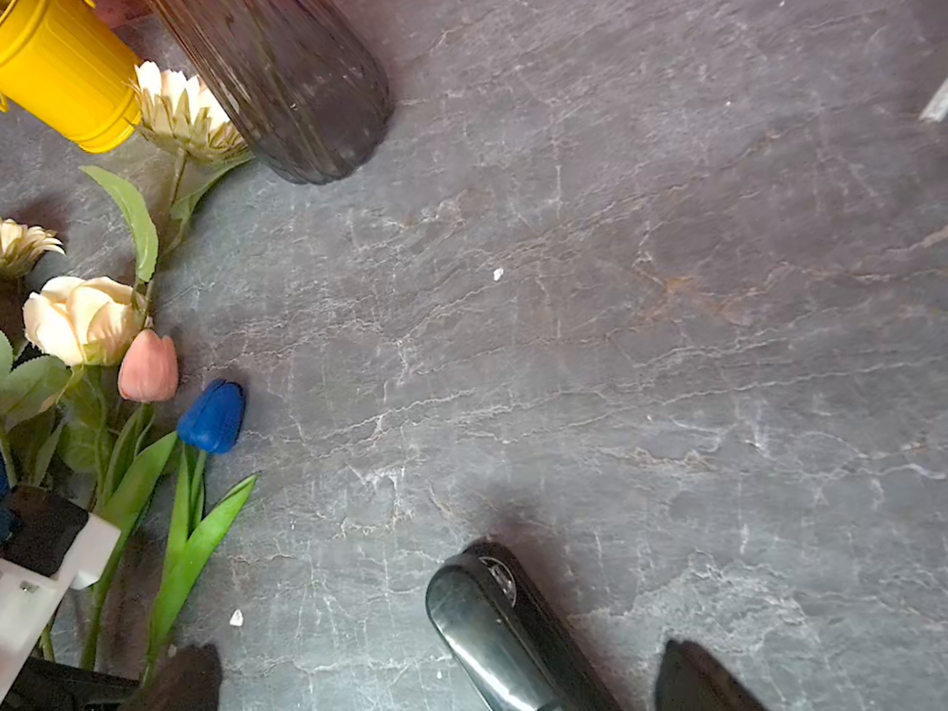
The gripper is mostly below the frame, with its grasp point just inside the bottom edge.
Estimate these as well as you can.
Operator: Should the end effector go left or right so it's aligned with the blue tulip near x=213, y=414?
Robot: left
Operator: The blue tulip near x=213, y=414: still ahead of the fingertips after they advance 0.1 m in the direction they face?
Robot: yes
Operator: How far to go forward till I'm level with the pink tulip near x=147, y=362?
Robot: approx. 27.0 cm
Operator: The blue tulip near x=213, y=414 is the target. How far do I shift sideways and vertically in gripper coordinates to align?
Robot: left by 13.4 cm and down by 9.6 cm
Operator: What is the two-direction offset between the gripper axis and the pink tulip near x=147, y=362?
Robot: left by 18.9 cm and down by 8.3 cm
